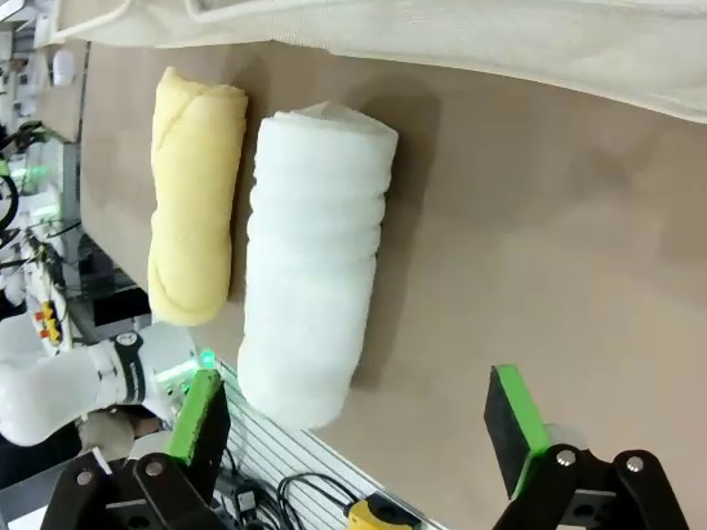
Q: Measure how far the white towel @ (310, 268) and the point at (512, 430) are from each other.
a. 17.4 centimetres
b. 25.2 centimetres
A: a. 17.4 centimetres
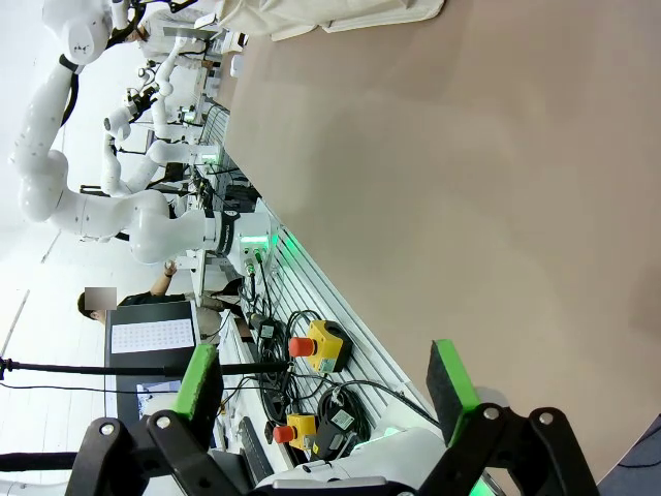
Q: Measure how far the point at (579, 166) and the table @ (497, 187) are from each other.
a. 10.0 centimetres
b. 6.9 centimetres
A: b. 6.9 centimetres
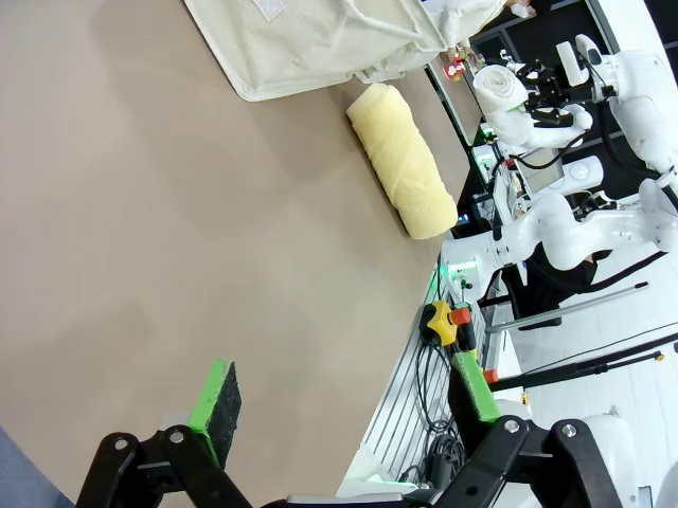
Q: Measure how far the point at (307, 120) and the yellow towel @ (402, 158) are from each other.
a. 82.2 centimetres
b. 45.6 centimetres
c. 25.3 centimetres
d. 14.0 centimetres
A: d. 14.0 centimetres
